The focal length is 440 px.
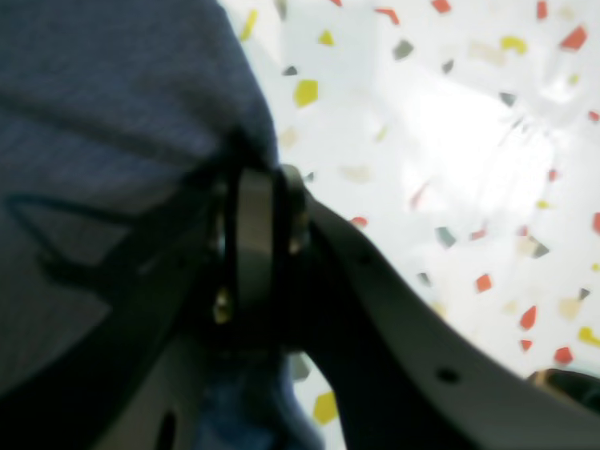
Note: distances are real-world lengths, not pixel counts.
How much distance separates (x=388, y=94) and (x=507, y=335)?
0.119m

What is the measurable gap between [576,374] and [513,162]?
99 millimetres

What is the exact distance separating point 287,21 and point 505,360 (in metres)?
0.174

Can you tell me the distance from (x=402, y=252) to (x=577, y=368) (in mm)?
103

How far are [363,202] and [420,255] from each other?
35 mm

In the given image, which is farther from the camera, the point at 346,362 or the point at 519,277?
the point at 519,277

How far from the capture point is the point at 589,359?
0.703 feet

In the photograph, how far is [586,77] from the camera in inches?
7.91

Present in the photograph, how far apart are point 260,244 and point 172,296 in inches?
0.95

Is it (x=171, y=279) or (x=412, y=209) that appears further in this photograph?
(x=412, y=209)

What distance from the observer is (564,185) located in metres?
0.203

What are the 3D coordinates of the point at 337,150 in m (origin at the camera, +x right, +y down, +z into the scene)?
(0.015, -0.030, 0.179)

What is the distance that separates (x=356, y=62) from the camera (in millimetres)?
177

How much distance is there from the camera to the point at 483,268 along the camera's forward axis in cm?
19.9

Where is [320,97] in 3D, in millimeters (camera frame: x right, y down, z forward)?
(8, -51, 175)

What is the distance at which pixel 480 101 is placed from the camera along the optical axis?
191 mm

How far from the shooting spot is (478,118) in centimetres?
19.2

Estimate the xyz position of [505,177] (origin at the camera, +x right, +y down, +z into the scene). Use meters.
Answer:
(0.089, -0.021, 0.197)

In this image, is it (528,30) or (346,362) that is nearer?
(346,362)

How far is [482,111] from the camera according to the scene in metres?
0.192

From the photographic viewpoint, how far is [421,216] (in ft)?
0.623
